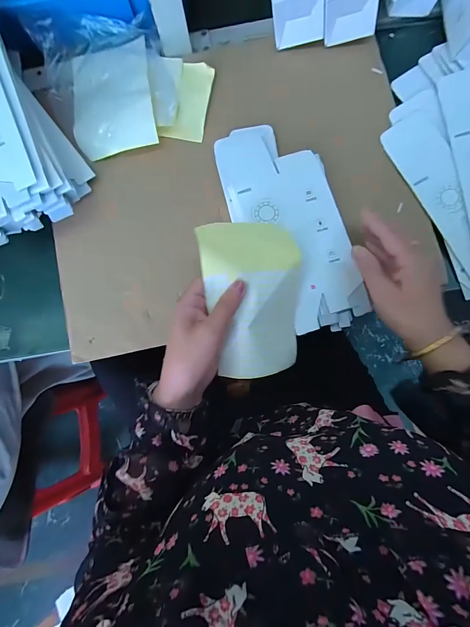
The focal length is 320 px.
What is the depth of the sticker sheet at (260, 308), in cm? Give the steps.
Endpoints: (244, 222), (267, 376)
Actual size ≈ 17.8 cm
Size in pixels = √((267 - 244)² + (376 - 222)²) = 156 px
Distance from the camera = focal length × actual size / size in pixels = 320 × 17.8 / 156 = 36.5 cm
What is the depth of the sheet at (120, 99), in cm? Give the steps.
Endpoints: (103, 50), (118, 153)
Actual size ≈ 14.4 cm
Size in pixels = √((118 - 103)² + (153 - 50)²) = 104 px
Distance from the camera = focal length × actual size / size in pixels = 320 × 14.4 / 104 = 44.3 cm
